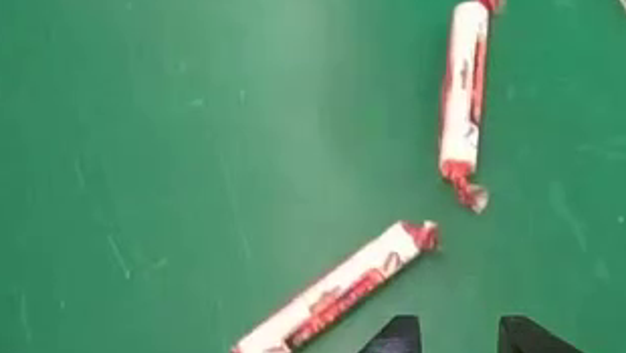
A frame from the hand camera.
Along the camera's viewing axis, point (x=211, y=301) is 22.5 centimeters out.
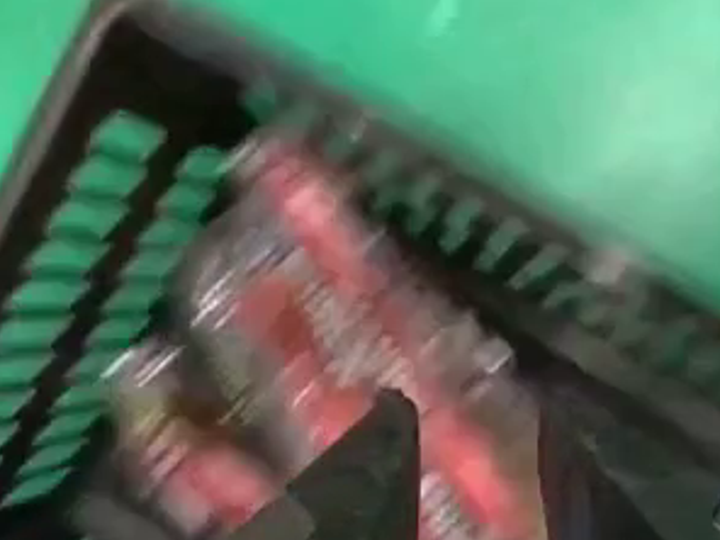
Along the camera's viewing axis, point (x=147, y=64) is 11.5 centimeters out.
